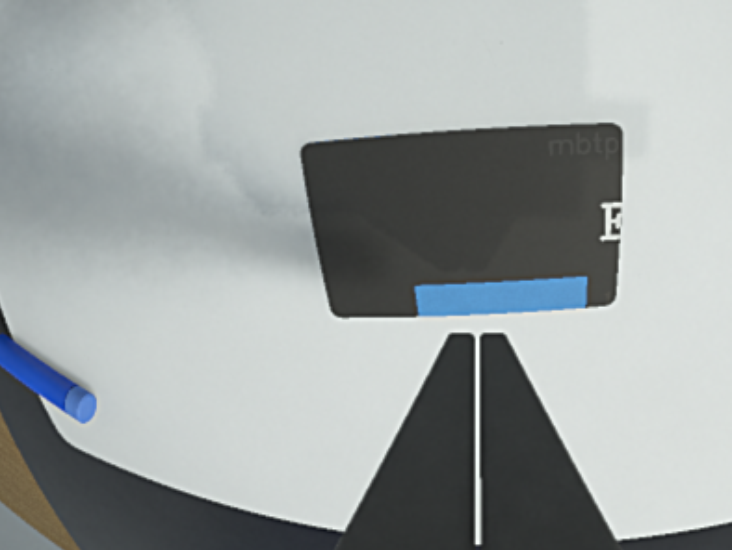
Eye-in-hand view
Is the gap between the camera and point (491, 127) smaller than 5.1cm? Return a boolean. false
